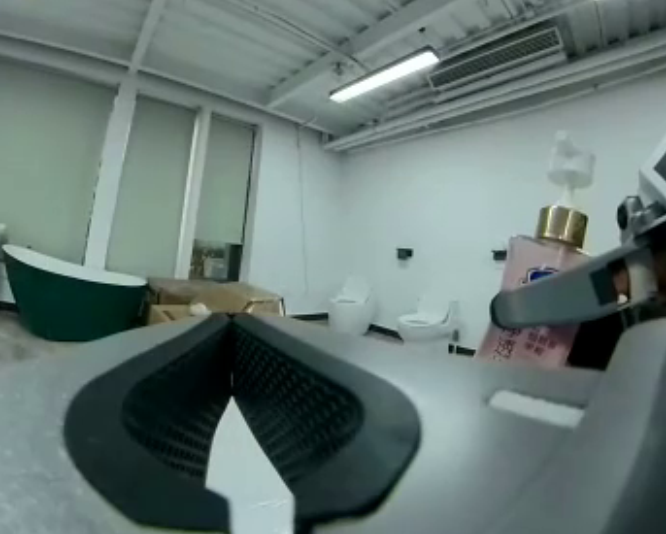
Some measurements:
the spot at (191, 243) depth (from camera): 3.02 m
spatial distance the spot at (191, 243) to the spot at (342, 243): 2.29 m
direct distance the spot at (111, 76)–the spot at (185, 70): 0.84 m
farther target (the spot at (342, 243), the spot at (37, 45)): the spot at (342, 243)
